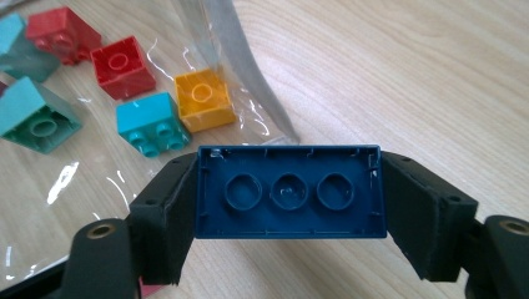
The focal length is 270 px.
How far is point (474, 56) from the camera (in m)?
0.182
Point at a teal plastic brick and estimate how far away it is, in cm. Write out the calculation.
Position in the image: (151, 128)
Edge pixels: (121, 136), (178, 118)
Size in pixels = √((178 − 121)² + (136 − 118)²) = 60 px
Physical size ≈ 3.3 cm
Depth = focal length × physical size / size in pixels = 270 × 3.3 / 60 = 14.8 cm
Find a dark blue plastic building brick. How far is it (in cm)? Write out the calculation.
Position in the image: (281, 192)
Edge pixels: (198, 191), (381, 191)
Size in pixels = 381 − 198 = 183 px
Physical size ≈ 6.0 cm
Depth = focal length × physical size / size in pixels = 270 × 6.0 / 183 = 8.9 cm
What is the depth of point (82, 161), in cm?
18.1
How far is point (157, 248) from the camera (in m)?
0.067
